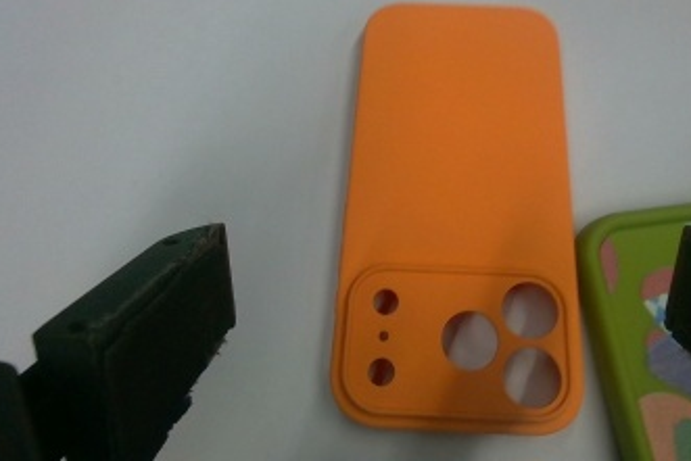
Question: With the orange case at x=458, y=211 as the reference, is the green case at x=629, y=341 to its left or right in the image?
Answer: right

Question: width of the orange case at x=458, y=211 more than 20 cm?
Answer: No

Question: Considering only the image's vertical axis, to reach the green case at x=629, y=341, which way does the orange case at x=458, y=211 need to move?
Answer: down

